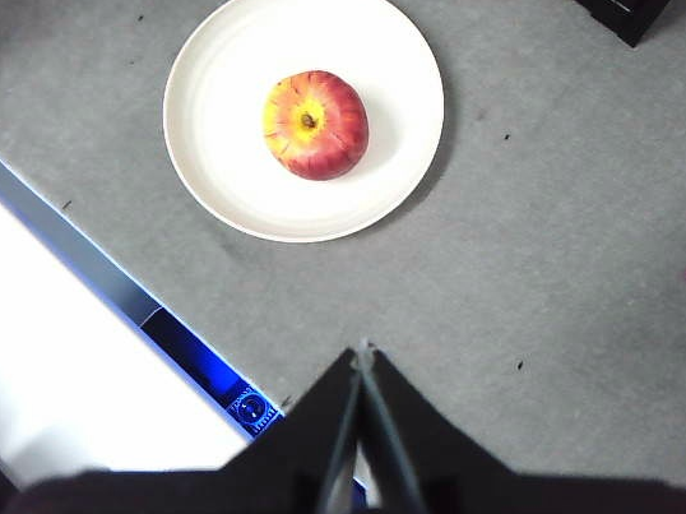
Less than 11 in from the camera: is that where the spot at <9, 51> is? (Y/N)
N
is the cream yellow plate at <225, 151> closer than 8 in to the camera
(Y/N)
N
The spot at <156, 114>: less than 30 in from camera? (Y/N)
Y
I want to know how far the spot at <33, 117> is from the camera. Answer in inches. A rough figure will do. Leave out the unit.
18
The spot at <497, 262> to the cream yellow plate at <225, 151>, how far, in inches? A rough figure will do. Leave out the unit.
8
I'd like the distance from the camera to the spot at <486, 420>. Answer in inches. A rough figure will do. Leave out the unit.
15
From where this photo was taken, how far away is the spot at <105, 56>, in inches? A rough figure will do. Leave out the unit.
18
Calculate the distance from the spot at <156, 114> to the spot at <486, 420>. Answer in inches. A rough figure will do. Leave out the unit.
13
